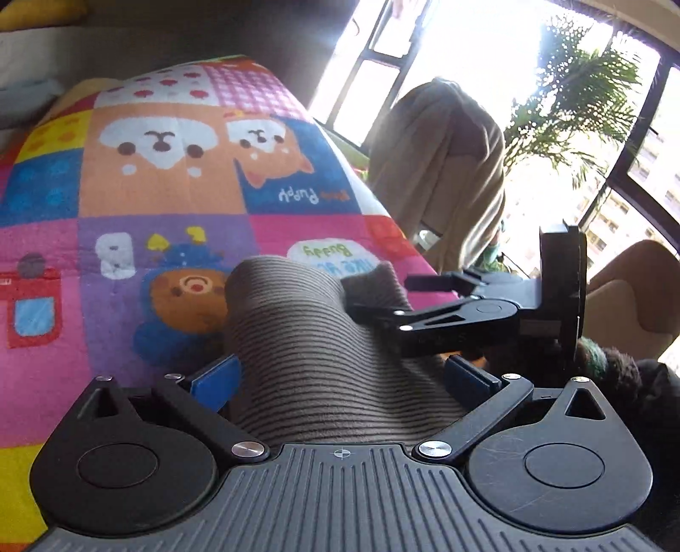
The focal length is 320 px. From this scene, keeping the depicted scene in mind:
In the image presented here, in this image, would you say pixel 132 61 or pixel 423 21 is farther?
pixel 423 21

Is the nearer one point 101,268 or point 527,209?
point 101,268

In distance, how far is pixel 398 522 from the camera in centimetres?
4.2

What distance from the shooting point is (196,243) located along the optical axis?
0.977 feet

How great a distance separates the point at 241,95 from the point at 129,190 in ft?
0.950

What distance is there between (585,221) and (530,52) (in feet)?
3.779

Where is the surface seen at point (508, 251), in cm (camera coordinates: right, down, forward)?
(114.3, -21.1, 196.8)

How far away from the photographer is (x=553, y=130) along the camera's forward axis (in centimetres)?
140.7

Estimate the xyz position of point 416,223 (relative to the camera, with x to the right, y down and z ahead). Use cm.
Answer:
(29.8, -23.4, 123.1)

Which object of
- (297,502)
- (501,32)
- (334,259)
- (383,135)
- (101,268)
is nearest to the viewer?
(297,502)

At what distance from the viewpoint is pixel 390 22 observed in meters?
2.298

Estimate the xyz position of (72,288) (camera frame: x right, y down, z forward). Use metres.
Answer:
(-0.217, 0.005, 0.189)

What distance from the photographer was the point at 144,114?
0.313 m

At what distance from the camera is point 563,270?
17.1 cm

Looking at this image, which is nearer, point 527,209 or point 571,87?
point 571,87

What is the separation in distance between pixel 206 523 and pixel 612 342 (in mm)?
1083

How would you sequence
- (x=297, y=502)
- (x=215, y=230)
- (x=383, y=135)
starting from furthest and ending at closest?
(x=383, y=135) → (x=215, y=230) → (x=297, y=502)

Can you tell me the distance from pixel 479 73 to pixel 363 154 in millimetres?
1267

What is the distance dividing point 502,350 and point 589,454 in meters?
0.173

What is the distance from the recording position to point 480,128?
3.066ft

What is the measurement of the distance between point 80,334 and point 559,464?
0.868 feet

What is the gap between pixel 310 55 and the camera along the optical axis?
1.990 ft

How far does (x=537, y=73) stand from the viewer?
1346mm
